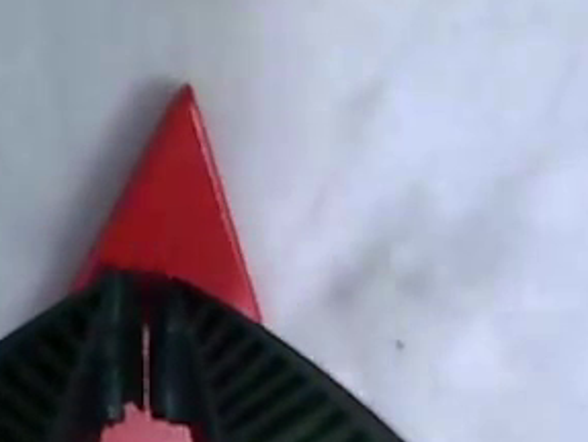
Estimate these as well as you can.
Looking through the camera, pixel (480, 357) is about 0.135 meters away.
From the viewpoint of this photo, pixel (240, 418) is 0.098 meters away.
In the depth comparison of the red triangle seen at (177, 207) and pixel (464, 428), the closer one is the red triangle seen at (177, 207).
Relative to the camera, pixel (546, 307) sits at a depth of 0.133 meters.
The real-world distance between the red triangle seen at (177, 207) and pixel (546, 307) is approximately 0.053 meters.
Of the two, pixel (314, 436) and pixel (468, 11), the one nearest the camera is pixel (314, 436).
